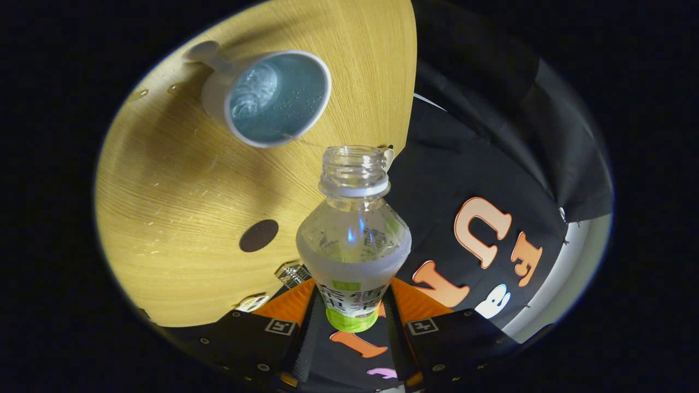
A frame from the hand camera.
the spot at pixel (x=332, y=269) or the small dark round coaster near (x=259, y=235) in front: the spot at pixel (x=332, y=269)
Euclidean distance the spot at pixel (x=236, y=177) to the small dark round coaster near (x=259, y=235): 8.2 inches
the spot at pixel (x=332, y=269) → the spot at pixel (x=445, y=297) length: 29.9 inches
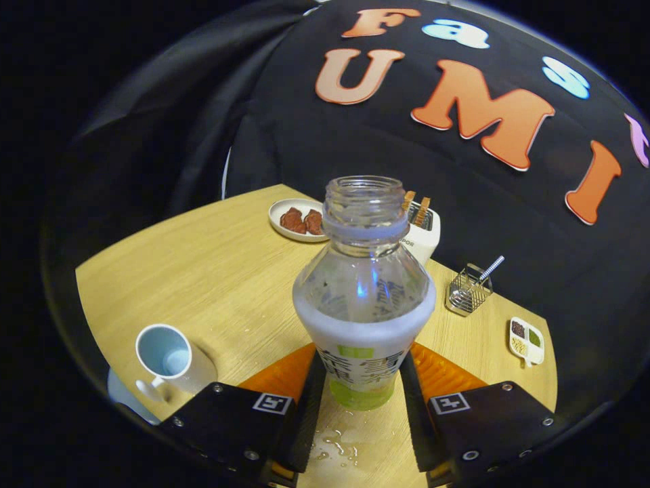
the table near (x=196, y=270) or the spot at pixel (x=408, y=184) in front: the table near (x=196, y=270)
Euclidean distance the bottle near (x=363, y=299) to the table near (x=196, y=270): 16.7 inches
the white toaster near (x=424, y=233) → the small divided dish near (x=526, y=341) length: 16.3 inches
